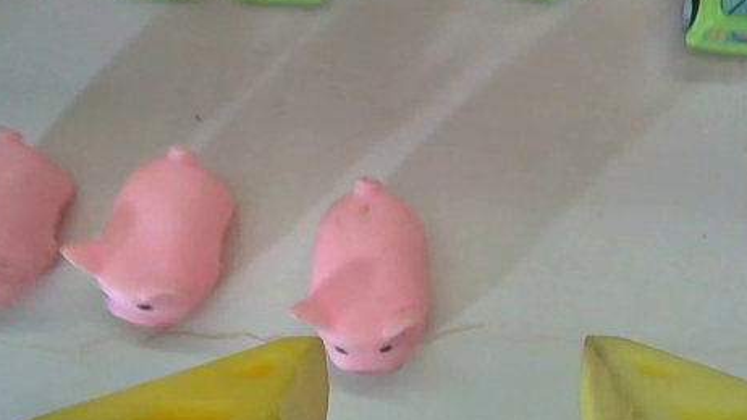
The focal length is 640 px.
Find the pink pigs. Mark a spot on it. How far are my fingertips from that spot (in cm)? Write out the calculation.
Where the fingertips would meet: at (455, 370), depth ≈ 9.4 cm
Pink pigs: at (167, 236), depth ≈ 16.1 cm
Ahead = object depth - fingertip depth = 16.1 - 9.4 = 6.7 cm
Right of the fingertips ≈ -7.2 cm
Down from the fingertips ≈ -1.0 cm
Distance = √(ahead² + right² + down²) = √(6.7² + (-7.2)² + (-1.0)²) = 9.9 cm
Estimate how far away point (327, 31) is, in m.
0.19
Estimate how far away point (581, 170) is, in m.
0.18
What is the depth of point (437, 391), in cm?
17.1
